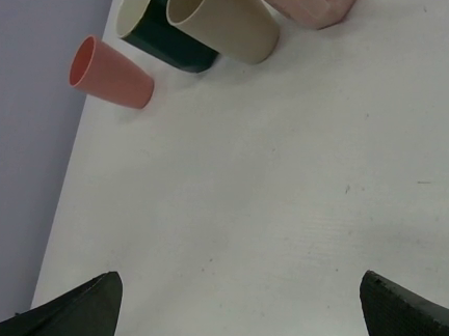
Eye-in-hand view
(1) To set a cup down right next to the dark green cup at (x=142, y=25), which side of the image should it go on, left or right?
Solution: left
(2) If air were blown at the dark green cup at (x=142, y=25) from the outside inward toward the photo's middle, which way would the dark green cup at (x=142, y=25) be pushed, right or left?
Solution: right
